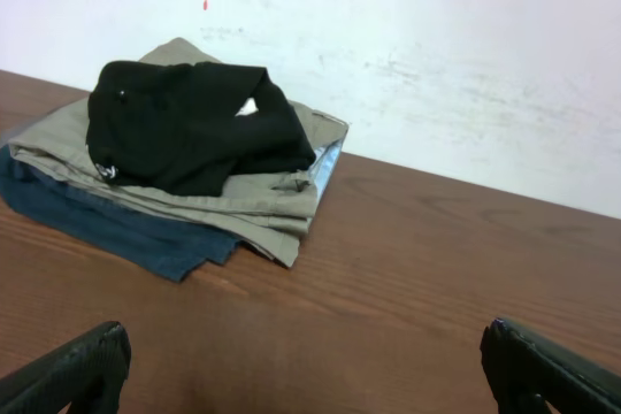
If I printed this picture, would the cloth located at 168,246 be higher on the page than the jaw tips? Yes
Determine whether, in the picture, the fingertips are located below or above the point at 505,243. Below
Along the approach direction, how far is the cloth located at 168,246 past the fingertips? 20.6 cm
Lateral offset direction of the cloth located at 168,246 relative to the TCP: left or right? Left
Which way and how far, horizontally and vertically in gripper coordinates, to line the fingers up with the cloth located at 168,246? 12.1 cm left / 10.1 cm down
